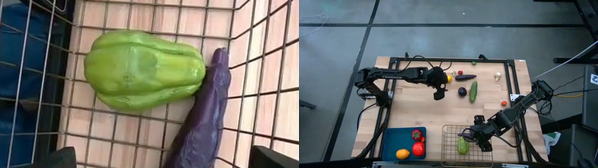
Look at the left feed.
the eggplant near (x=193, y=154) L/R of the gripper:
Right.
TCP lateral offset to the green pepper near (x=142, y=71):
6 mm left.
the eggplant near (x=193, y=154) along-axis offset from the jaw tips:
105 mm.
